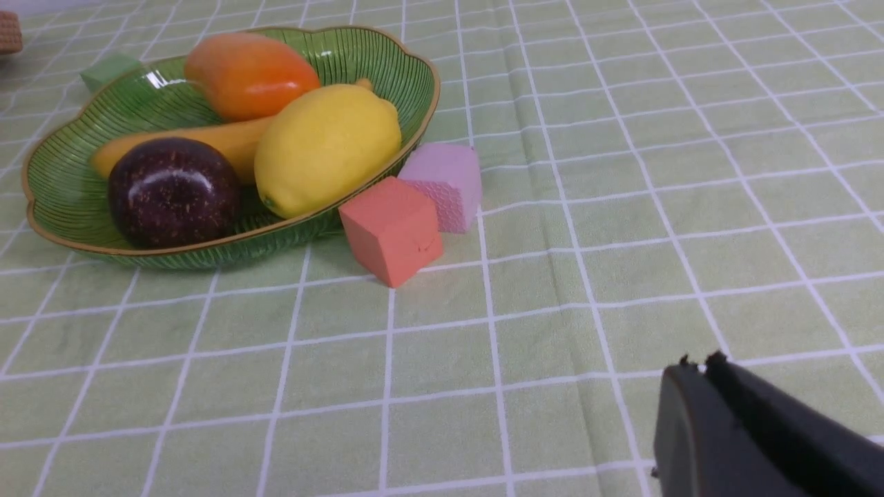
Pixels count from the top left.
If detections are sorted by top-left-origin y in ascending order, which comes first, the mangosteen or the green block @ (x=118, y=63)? the green block
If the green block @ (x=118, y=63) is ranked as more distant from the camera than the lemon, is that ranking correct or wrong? correct
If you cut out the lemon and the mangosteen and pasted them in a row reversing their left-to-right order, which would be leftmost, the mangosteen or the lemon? the lemon
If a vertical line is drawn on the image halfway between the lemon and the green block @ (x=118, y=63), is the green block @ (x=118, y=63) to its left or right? left
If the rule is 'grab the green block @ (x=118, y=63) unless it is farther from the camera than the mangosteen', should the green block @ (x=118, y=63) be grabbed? no
